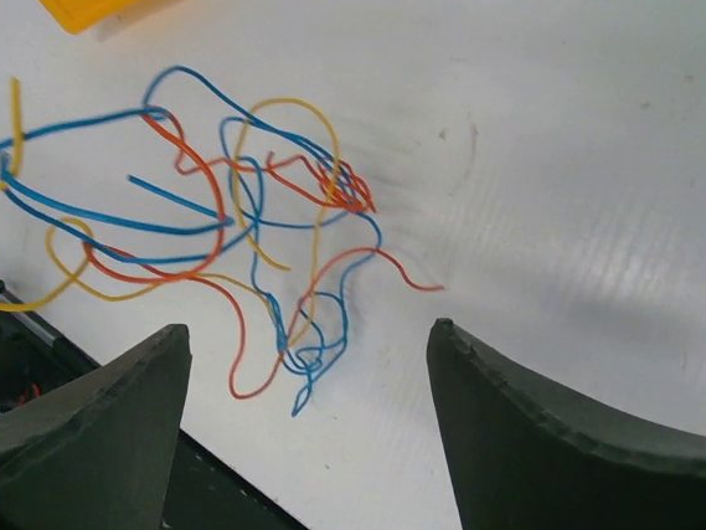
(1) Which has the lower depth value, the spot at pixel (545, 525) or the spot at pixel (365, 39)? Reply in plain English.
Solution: Of the spot at pixel (545, 525) and the spot at pixel (365, 39), the shallower in depth is the spot at pixel (545, 525).
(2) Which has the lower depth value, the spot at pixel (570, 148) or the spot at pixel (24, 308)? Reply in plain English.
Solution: Of the spot at pixel (570, 148) and the spot at pixel (24, 308), the shallower in depth is the spot at pixel (570, 148).
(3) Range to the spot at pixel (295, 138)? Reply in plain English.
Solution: The spot at pixel (295, 138) is at a depth of 12.6 inches.
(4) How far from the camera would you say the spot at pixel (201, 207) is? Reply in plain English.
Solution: The estimated depth of the spot at pixel (201, 207) from the camera is 14.3 inches.
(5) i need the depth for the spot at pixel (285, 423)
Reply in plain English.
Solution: The range from the camera to the spot at pixel (285, 423) is 12.6 inches.
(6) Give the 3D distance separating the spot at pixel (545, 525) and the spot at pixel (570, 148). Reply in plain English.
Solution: The real-world distance between the spot at pixel (545, 525) and the spot at pixel (570, 148) is approximately 7.7 inches.
